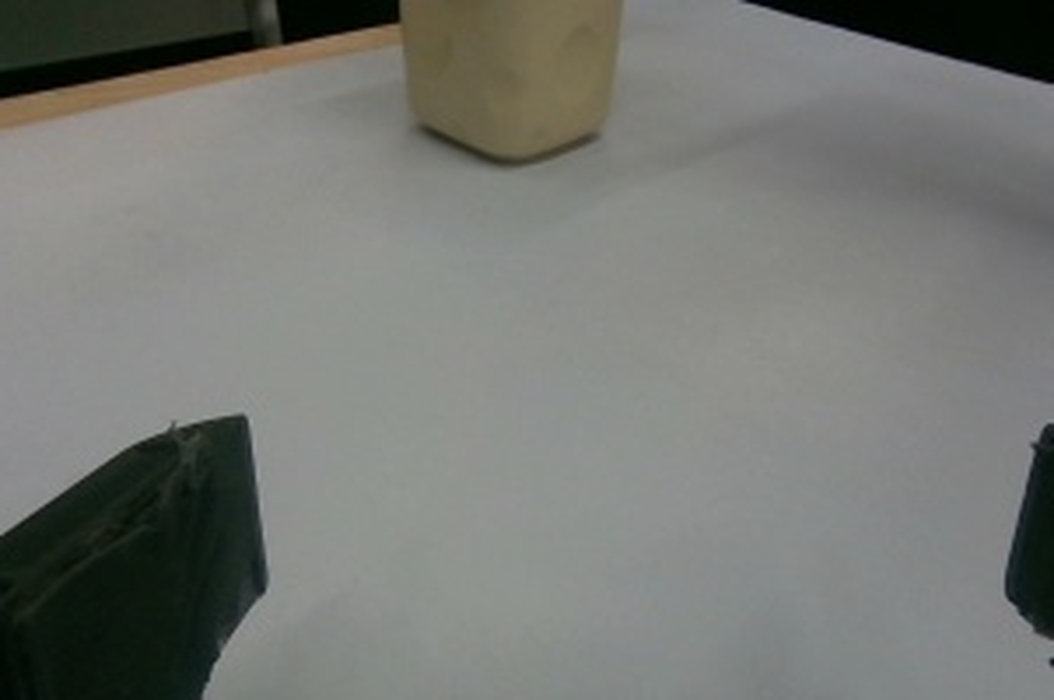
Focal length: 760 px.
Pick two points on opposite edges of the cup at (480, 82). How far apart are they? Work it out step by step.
Actual size ~ 9.7 cm
Edges: (407, 82), (611, 82)
Size in pixels = 611 - 407 = 204 px
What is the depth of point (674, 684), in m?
0.166
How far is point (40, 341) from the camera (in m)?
0.238
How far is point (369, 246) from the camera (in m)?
0.295
